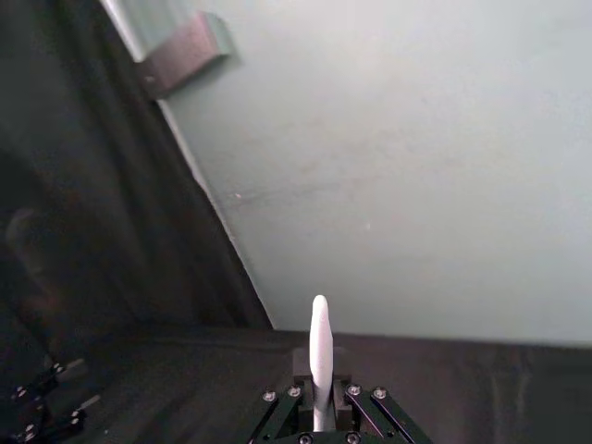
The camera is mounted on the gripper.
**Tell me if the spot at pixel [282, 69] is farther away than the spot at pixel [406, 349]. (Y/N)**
Y

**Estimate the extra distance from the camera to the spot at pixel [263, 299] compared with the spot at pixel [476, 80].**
50.3 cm

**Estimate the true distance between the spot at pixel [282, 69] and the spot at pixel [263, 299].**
63.5 cm

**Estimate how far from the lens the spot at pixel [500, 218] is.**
63.5 cm

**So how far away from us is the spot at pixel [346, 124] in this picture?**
70.4 cm

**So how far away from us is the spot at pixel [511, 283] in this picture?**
67.5 cm

